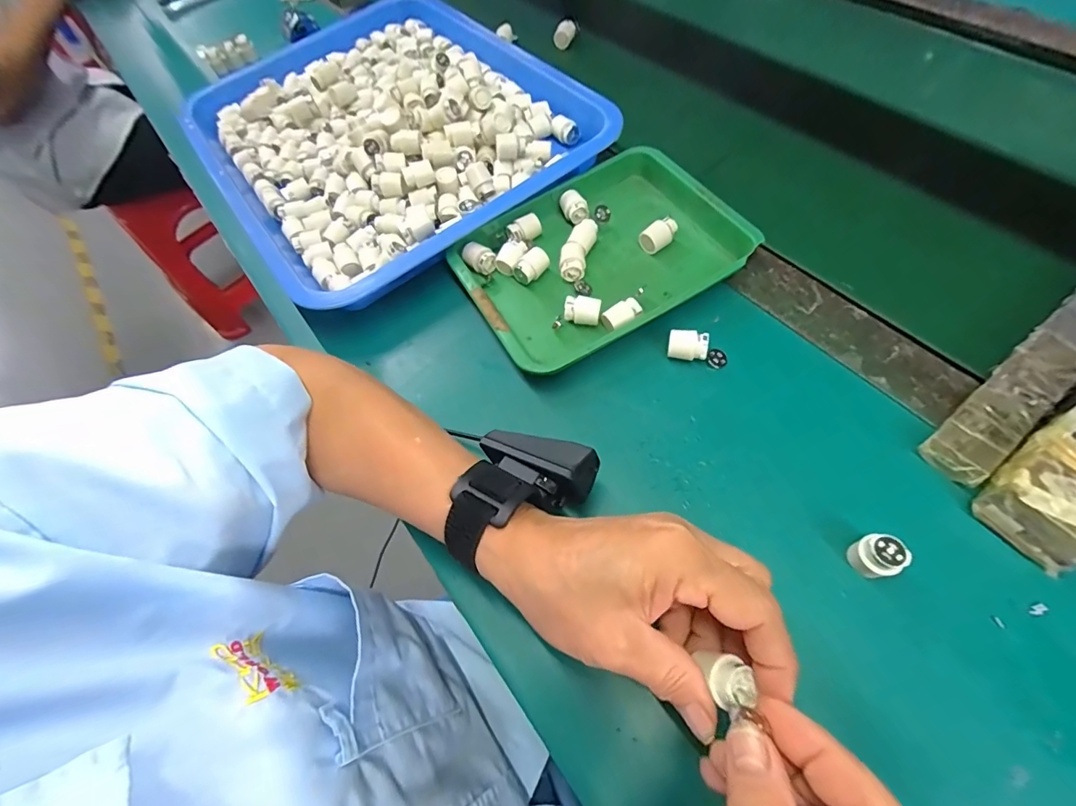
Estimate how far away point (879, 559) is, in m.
0.243
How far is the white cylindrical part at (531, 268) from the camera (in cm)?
38.7
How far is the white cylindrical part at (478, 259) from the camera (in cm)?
39.9
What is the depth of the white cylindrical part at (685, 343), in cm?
33.3
